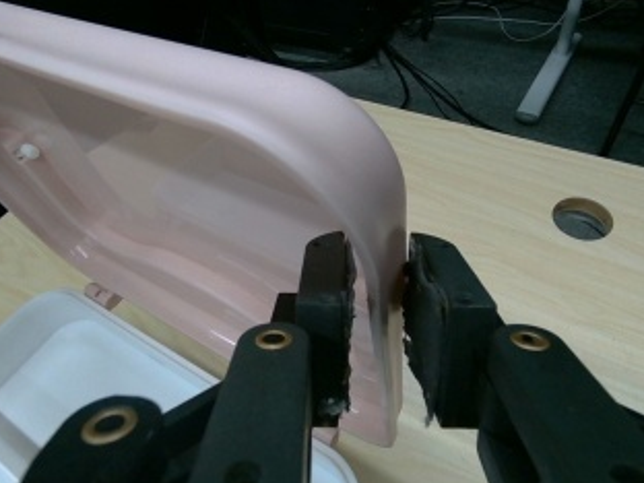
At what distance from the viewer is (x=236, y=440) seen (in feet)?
0.172

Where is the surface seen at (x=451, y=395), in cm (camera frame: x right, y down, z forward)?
(2.3, 2.7, 7.8)

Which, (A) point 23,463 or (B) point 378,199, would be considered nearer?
(B) point 378,199

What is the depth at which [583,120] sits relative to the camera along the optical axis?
130.9 centimetres

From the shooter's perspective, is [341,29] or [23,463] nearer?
[23,463]

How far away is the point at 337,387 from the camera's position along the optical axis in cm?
8.1

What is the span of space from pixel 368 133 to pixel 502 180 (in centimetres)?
37.5

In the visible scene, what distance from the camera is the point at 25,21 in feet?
0.363

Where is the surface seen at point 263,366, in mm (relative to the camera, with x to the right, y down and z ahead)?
(-8, 18, 65)

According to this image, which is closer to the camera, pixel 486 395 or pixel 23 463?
pixel 486 395

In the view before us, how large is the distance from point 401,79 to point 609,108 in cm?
66.1

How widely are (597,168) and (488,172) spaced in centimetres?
10.1

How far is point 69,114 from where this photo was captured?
0.636 ft

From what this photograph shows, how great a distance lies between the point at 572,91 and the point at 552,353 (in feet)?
5.263

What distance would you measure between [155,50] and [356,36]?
1.622 meters

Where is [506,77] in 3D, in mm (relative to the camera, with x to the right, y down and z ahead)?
(621, -551, 1479)

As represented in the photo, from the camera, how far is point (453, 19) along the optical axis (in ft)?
5.704

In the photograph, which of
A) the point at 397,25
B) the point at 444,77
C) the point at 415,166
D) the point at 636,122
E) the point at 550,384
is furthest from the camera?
the point at 397,25

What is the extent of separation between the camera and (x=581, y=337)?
1.054 ft

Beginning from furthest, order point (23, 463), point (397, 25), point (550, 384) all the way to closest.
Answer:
point (397, 25), point (23, 463), point (550, 384)

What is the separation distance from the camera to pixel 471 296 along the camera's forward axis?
77 millimetres

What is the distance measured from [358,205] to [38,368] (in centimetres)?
25.0

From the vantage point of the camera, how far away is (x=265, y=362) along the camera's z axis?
0.066 metres
